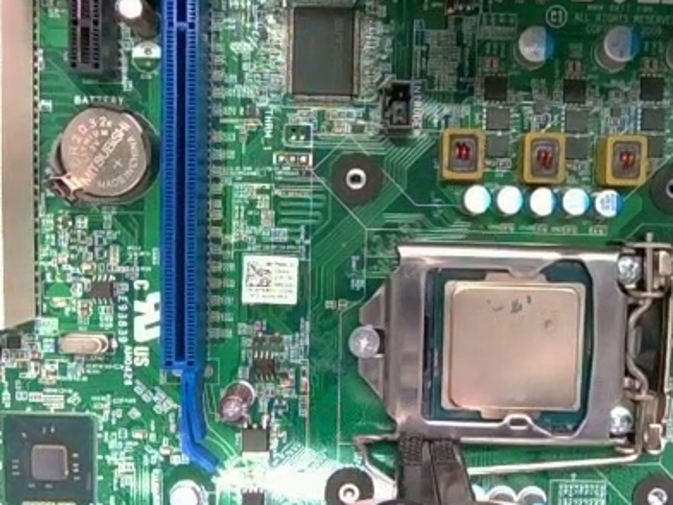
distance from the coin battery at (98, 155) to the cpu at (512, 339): 10.3 centimetres
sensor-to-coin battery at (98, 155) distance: 15.7 centimetres
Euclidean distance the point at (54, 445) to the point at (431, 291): 9.8 centimetres
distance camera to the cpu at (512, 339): 15.4 centimetres
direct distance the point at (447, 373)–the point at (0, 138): 11.1 centimetres
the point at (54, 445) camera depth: 16.9 centimetres
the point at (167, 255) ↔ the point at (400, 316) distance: 5.4 centimetres
